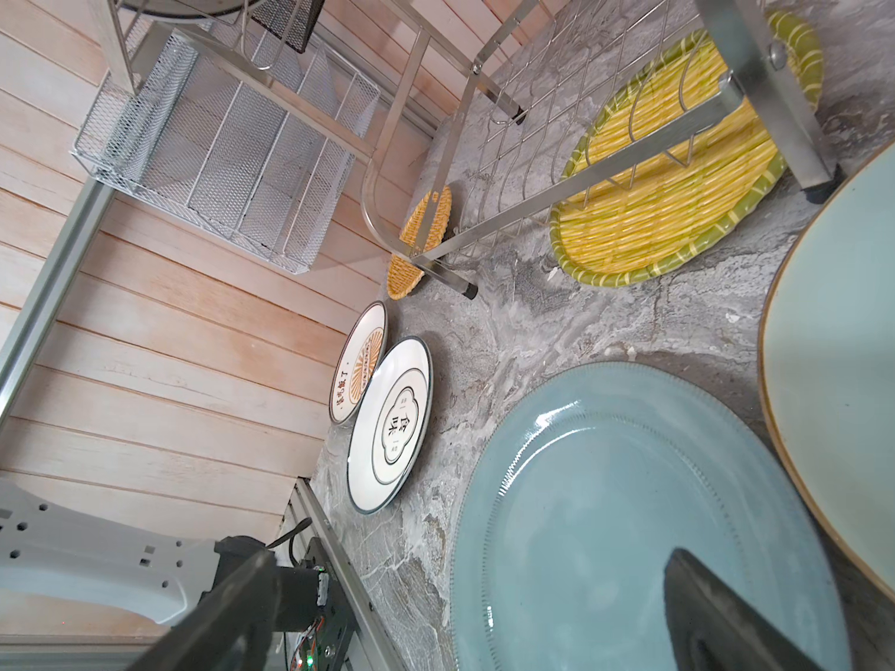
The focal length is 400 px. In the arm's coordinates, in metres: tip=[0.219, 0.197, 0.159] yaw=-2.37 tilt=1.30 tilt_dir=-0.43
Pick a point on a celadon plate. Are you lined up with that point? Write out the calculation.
Celadon plate: at (620, 470)
Spot straight below the gripper: (741, 611)
Gap right in the image ≈ -0.034 m
Gap up in the image ≈ 0.065 m
Image right, in the arm's axes = (cos(yaw), sin(yaw)) = (cos(-2.37), sin(-2.37)) = (-0.717, -0.697)
Image up, in the arm's axes = (-sin(yaw), cos(yaw)) = (0.697, -0.717)
Move = gap right · image right + gap up · image up = -0.034 · (-0.717, -0.697) + 0.065 · (0.697, -0.717) = (0.070, -0.023) m
Target = tip + move = (0.219, 0.197) + (0.070, -0.023) = (0.289, 0.174) m
Distance to move = √(0.070² + (-0.023)²) = 0.074 m
Lined up (within 0.02 m)? 0.074 ≥ 0.02, so no
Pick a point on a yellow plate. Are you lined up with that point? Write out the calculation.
Yellow plate: at (640, 229)
Spot straight below the gripper: (741, 611)
Gap right in the image ≈ 0.023 m, after correcting for the viewing angle (in raw pixels, the point is left of the landing spot)
Gap up in the image ≈ 0.204 m
Image right, in the arm's axes = (cos(yaw), sin(yaw)) = (cos(-2.37), sin(-2.37)) = (-0.717, -0.697)
Image up, in the arm's axes = (-sin(yaw), cos(yaw)) = (0.697, -0.717)
Move = gap right · image right + gap up · image up = 0.023 · (-0.717, -0.697) + 0.204 · (0.697, -0.717) = (0.126, -0.162) m
Target = tip + move = (0.219, 0.197) + (0.126, -0.162) = (0.345, 0.035) m
Distance to move = √(0.126² + (-0.162)²) = 0.205 m
Lined up (within 0.02 m)? 0.205 ≥ 0.02, so no
